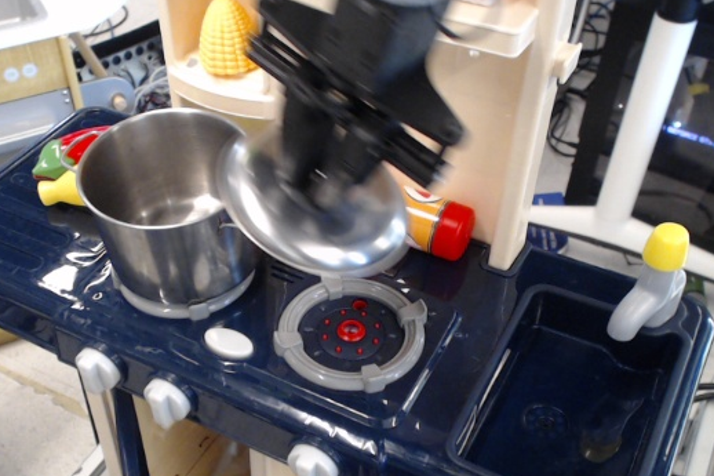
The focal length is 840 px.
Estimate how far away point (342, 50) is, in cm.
31.6
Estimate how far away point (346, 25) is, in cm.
30.8
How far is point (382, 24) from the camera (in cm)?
29.8
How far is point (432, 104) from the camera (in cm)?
32.8
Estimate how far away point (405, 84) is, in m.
0.33
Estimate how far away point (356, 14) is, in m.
0.30
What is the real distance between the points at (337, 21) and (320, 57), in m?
0.02
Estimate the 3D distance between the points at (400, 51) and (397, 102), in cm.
2.0
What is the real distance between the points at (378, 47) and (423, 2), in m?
0.03
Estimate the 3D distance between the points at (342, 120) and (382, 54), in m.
0.05
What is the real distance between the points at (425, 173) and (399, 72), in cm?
4.1
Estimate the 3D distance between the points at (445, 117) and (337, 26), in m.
0.05
